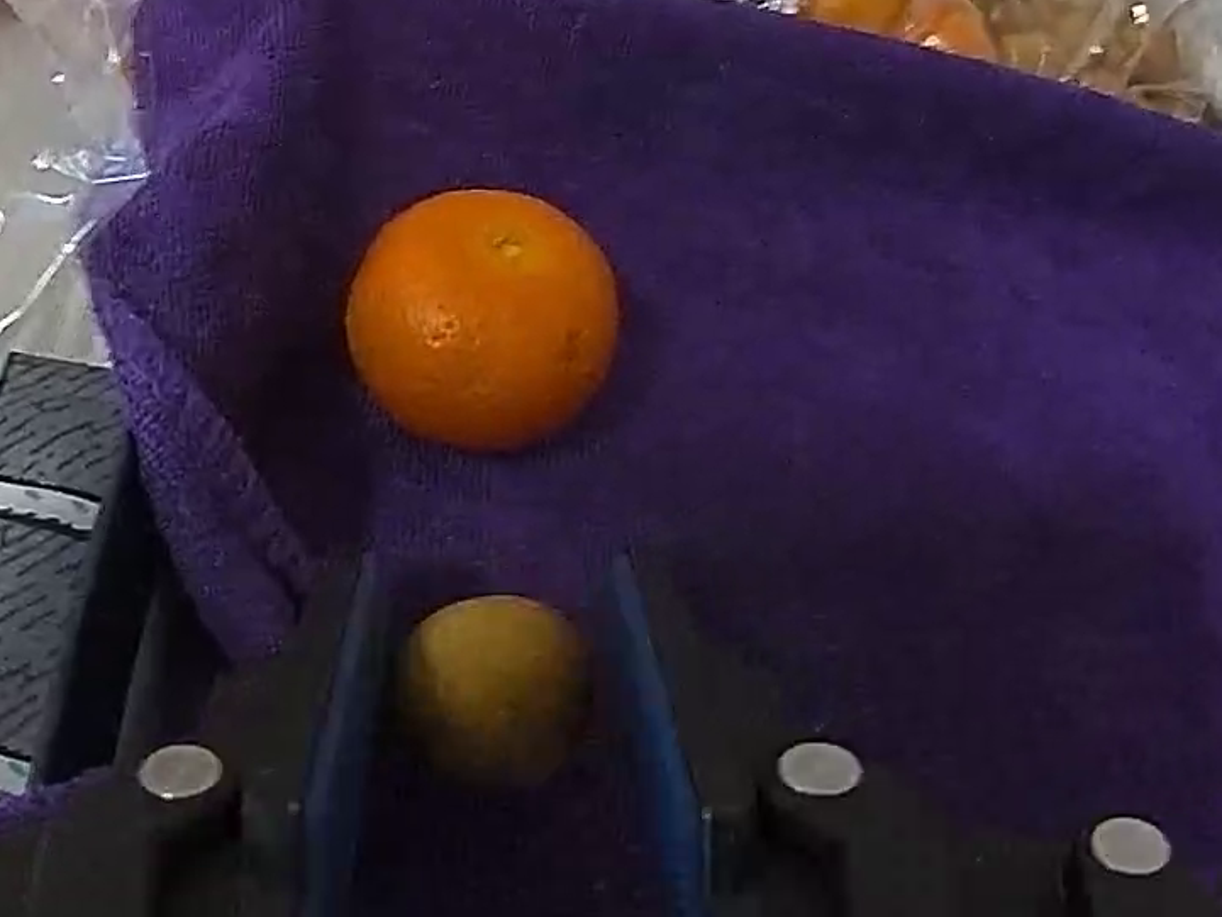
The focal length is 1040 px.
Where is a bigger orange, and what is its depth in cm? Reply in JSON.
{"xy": [478, 314], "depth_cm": 14.1}
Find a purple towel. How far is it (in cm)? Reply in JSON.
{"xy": [997, 405], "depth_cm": 17.9}
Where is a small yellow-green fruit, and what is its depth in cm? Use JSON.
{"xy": [497, 666], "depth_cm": 11.2}
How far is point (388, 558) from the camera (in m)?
0.141
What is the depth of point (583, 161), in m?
0.195
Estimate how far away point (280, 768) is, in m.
0.078
